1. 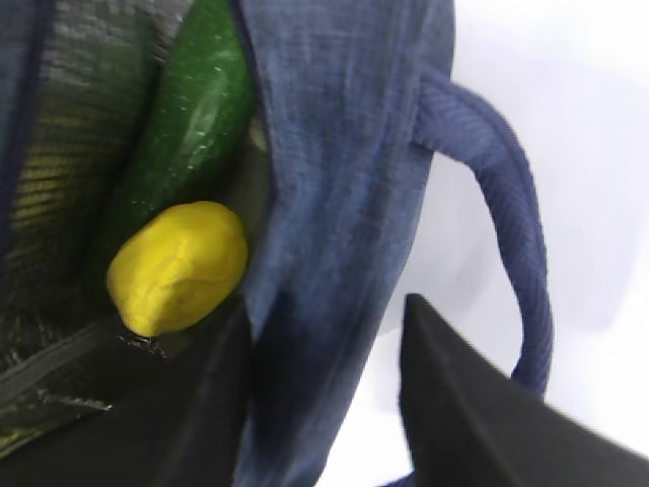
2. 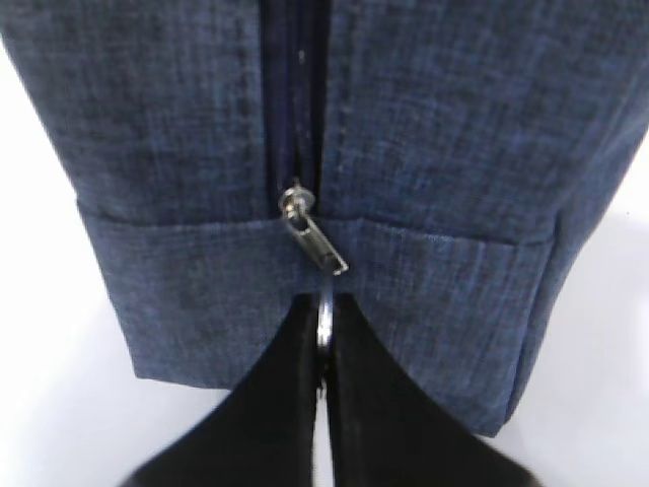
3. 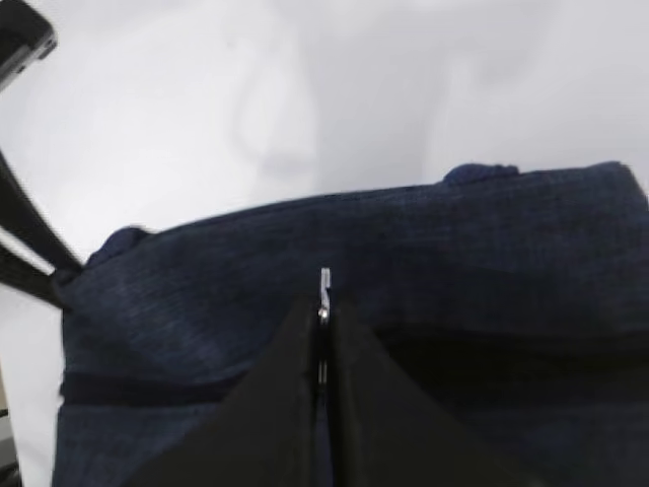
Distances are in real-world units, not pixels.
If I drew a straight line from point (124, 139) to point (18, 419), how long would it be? Best guess: 23.1 cm.
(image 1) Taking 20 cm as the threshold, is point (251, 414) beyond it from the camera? no
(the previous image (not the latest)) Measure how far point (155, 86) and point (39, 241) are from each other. About 20.7 cm, straight-line.
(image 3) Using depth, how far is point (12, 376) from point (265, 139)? About 26.9 cm.
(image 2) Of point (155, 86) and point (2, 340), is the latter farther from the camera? yes
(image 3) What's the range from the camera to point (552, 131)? Its depth is about 33.0 cm.
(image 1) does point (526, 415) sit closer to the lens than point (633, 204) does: yes
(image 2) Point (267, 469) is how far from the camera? 5.8 cm or so.
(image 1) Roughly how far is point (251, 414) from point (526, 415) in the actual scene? ~6.6 cm
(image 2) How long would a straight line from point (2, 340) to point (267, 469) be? approx 21.2 cm
